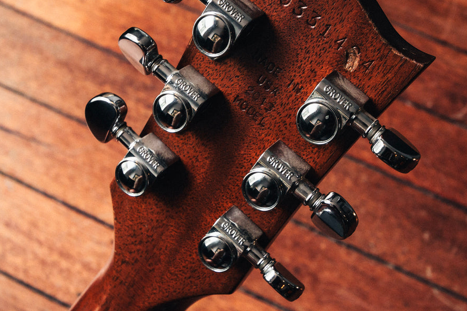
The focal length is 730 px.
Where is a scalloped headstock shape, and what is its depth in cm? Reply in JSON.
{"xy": [256, 113], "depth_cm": 31.6}
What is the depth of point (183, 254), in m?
0.333
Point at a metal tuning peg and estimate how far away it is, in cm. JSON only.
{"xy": [351, 114], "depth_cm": 28.5}
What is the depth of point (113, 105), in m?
0.322
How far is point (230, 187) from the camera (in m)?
0.325
